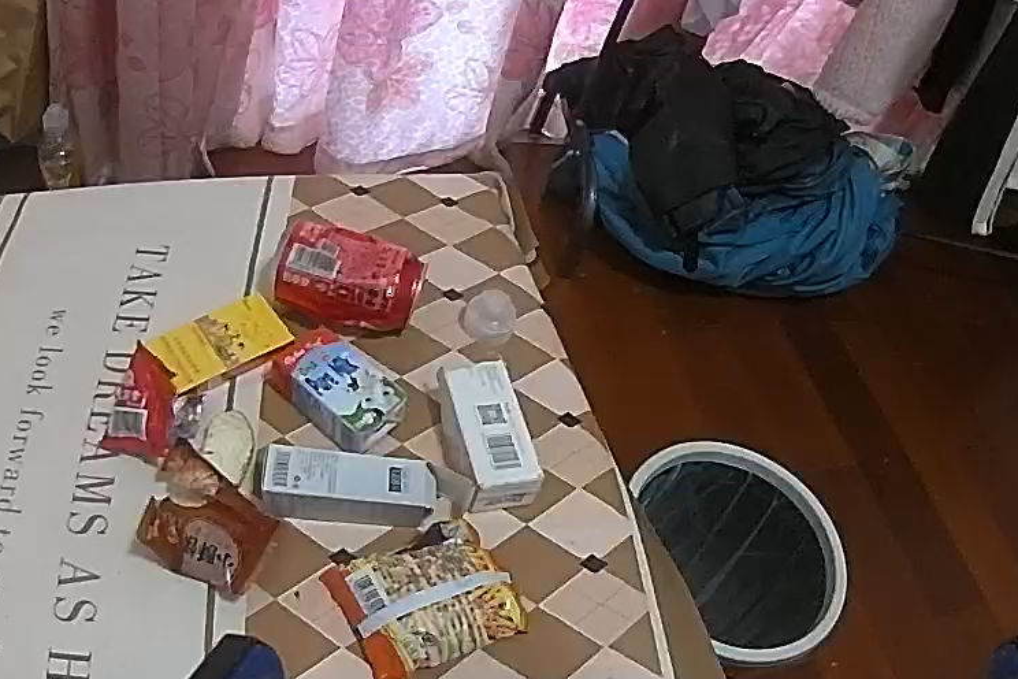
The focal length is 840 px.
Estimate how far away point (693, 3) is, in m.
1.261
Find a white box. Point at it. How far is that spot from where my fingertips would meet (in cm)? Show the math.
Where the fingertips would meet: pixel (633, 611), depth ≈ 13.1 cm
White box: pixel (493, 430), depth ≈ 54.0 cm
Ahead = object depth - fingertip depth = 54.0 - 13.1 = 40.9 cm
Right of the fingertips ≈ -9.2 cm
Down from the fingertips ≈ -1.0 cm
Total distance = √(ahead² + right² + down²) = √(40.9² + (-9.2)² + (-1.0)²) = 41.9 cm
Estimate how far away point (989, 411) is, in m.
1.522
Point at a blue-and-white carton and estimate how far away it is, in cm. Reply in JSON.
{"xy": [345, 396], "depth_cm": 51.7}
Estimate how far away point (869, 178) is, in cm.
137.1
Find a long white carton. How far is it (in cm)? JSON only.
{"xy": [342, 485], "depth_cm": 47.5}
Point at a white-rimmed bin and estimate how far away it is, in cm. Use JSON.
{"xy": [739, 553], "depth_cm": 93.8}
